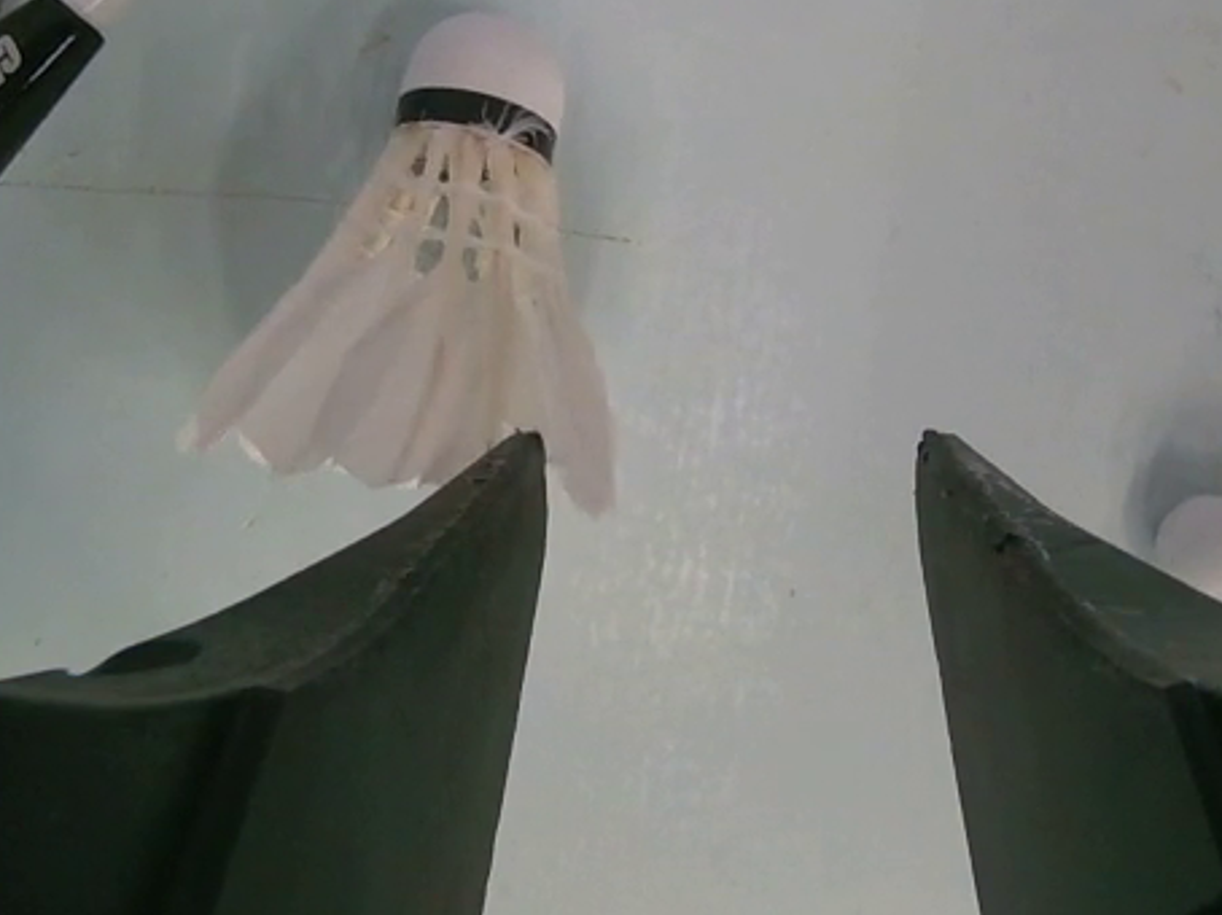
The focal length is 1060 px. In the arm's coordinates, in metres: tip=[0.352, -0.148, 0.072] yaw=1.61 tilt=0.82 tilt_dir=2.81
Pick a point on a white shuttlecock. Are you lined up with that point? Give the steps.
White shuttlecock: pixel (426, 340)
Spot straight below the gripper: (618, 393)
Gap right in the picture: about -0.038 m
Gap up in the picture: about 0.017 m
Picture right, in the arm's axes = (cos(yaw), sin(yaw)) = (cos(1.61), sin(1.61)) = (-0.039, 0.999)
Picture up, in the arm's axes = (-sin(yaw), cos(yaw)) = (-0.999, -0.039)
Move = gap right * picture right + gap up * picture up = -0.038 * (-0.039, 0.999) + 0.017 * (-0.999, -0.039) = (-0.016, -0.039) m
New position = tip + move = (0.352, -0.148) + (-0.016, -0.039) = (0.336, -0.187) m
Distance to move = sqrt((-0.016)^2 + (-0.039)^2) = 0.042 m
Lined up (within 0.02 m)? 0.042 >= 0.02, so no
